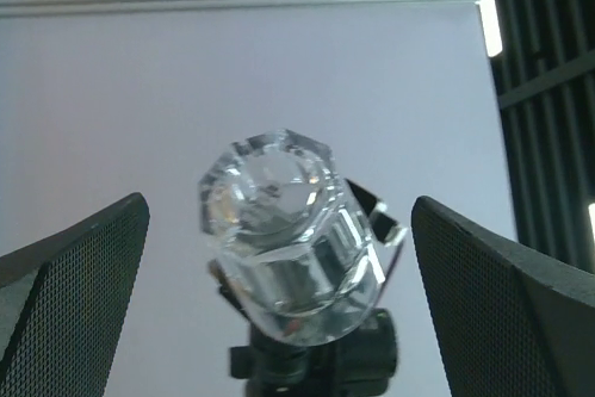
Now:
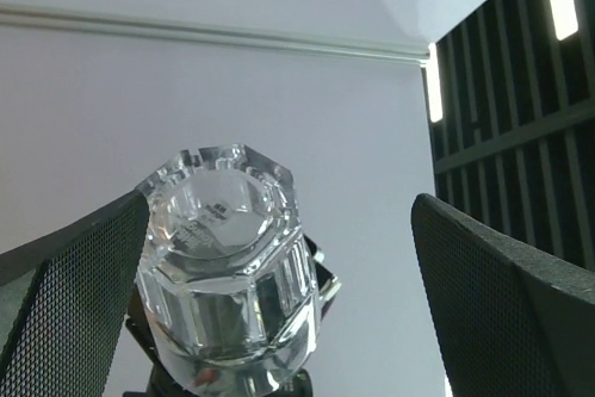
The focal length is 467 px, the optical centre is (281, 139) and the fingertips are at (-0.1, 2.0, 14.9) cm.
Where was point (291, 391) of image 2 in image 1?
[375, 329]
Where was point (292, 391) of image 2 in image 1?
[376, 329]
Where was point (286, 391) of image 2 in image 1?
[369, 330]
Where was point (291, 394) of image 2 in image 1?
[375, 331]
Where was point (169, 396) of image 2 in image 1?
[269, 346]
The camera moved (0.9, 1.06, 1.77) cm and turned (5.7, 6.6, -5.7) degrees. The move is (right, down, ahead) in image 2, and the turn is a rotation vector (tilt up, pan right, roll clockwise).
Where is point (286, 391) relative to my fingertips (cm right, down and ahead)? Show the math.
In image 1: (369, 330)
Lens distortion: small
Without the rotation = (369, 330) rotated by (-5.7, -6.6, 5.7) degrees = (295, 389)
Disparity in x = 295 - 286 = 9 px, too small to triangulate
Estimated depth ≈ 33.6 cm
Right of the camera ≈ 0.4 cm
Down from the camera ≈ 18.4 cm
From the fingertips = (right, down, depth) - fingertips = (0.4, 18.4, 33.6) - (-0.1, 2.0, 14.9) = (0.5, 16.4, 18.7) cm
Between the fingers? no
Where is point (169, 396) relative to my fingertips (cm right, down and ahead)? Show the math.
In image 1: (269, 346)
Lens distortion: small
Without the rotation = (269, 346) rotated by (-5.7, -6.6, 5.7) degrees = (188, 402)
Disparity in x = 188 - 169 = 19 px
Pixels from centre = 188 - 281 = -93 px
Depth = (focal length × move right - pixels from centre × move ahead) / disparity = (467 × 0.9 - (-93) × 1.77) / 19 = (420.3 - (-164.61)) / 19 = 584.91 / 19 = 30.8 cm
Right of the camera ≈ -7.4 cm
Down from the camera ≈ 17.2 cm
From the fingertips = (right, down, depth) - fingertips = (-7.4, 17.2, 30.8) - (-0.1, 2.0, 14.9) = (-7.3, 15.2, 15.9) cm
Between the fingers? no
